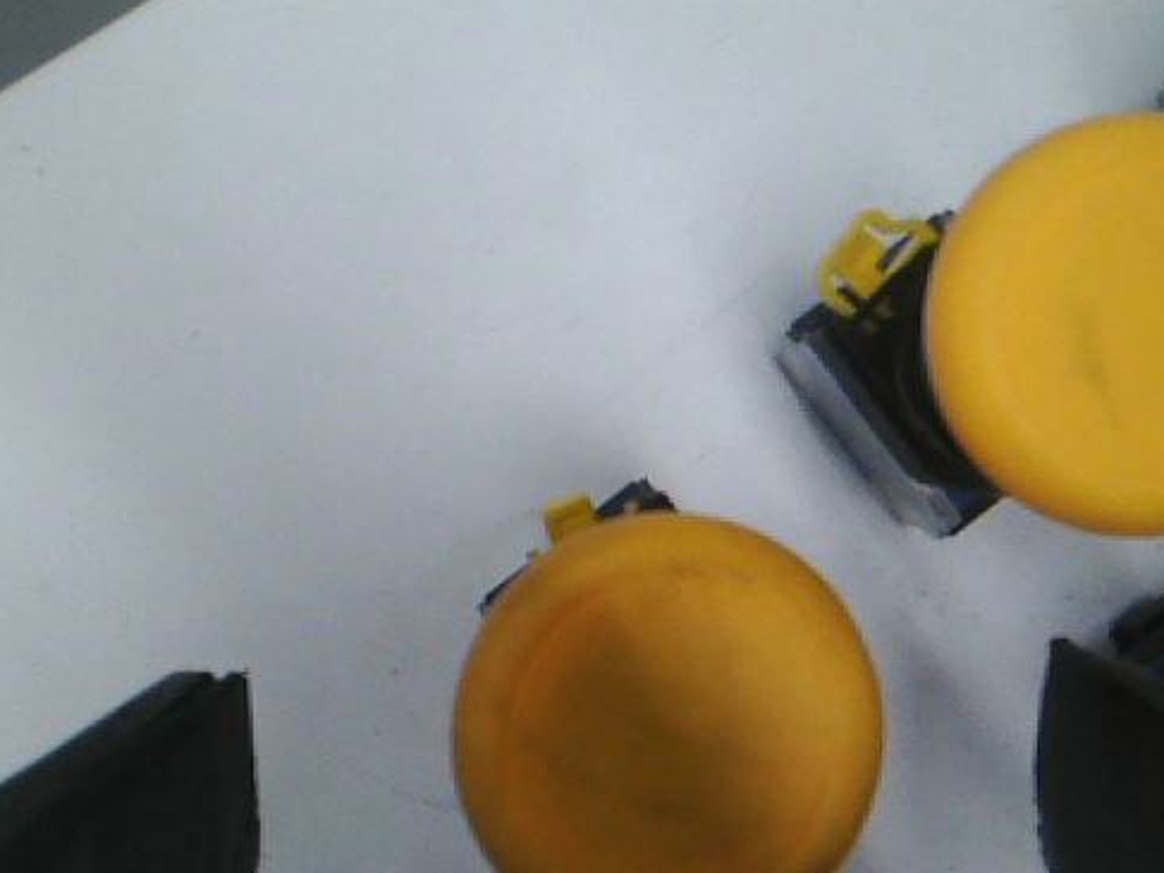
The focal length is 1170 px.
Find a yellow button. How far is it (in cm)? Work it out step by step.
Location: (1138, 309)
Edge pixels: (1136, 113), (1136, 532)
Size in pixels = 532 − 113 = 419 px
True size ≈ 3.8 cm
Distance = focal length × true size / size in pixels = 1170 × 3.8 / 419 = 10.6 cm
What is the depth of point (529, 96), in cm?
17.6
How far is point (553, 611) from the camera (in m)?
0.101
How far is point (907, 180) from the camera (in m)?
0.179
